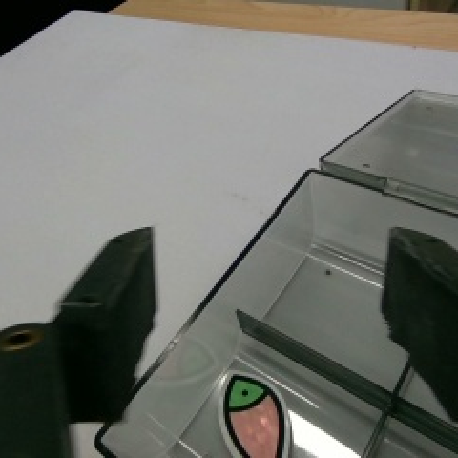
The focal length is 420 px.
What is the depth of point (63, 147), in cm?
30.2
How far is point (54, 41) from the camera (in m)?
0.450
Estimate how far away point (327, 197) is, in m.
0.169
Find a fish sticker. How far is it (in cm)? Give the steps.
Location: (256, 424)
Edges: (222, 415), (285, 415)
Size in the image = 285 - 222 = 63 px
Real size ~ 2.2 cm
Depth = focal length * real size / size in the image = 420 * 2.2 / 63 = 14.7 cm
